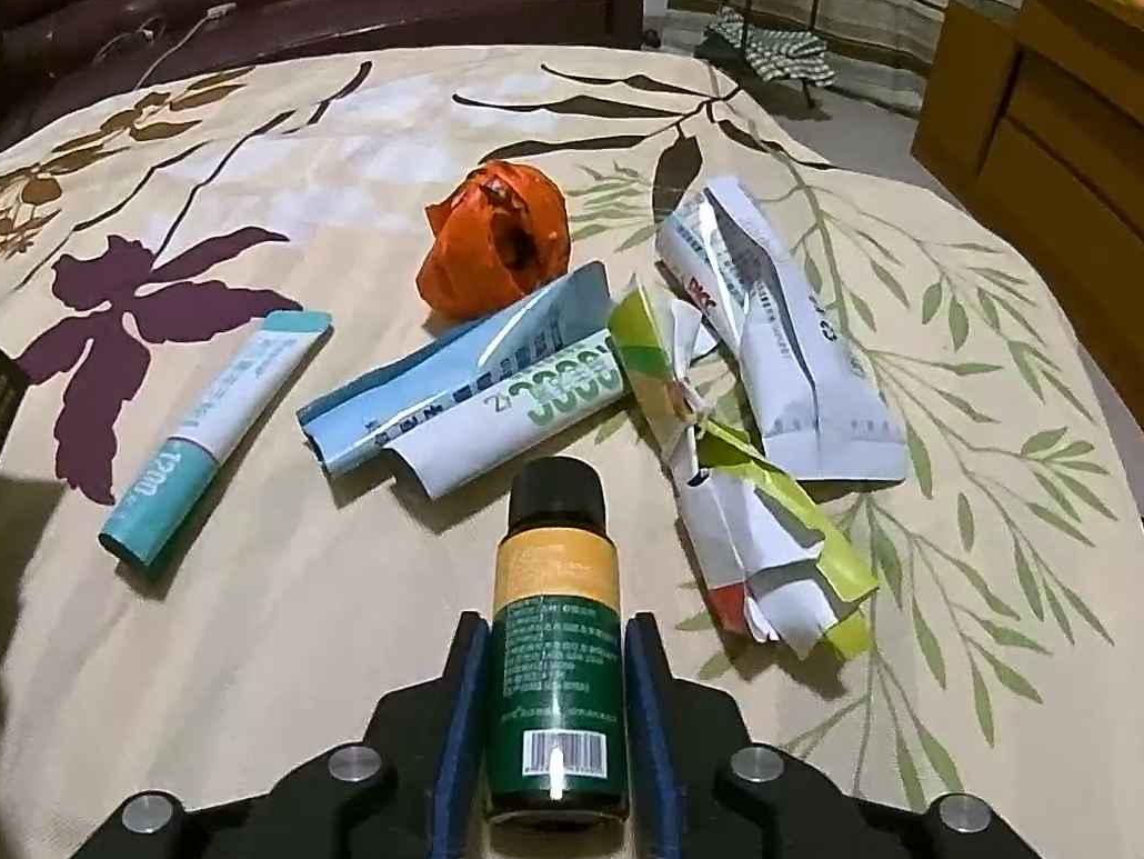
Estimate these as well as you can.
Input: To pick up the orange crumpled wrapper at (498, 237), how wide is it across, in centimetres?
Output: 4.7
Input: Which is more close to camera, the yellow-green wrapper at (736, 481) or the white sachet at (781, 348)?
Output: yellow-green wrapper
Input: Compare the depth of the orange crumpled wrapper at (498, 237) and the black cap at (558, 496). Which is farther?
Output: orange crumpled wrapper
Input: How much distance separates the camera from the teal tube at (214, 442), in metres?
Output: 0.152
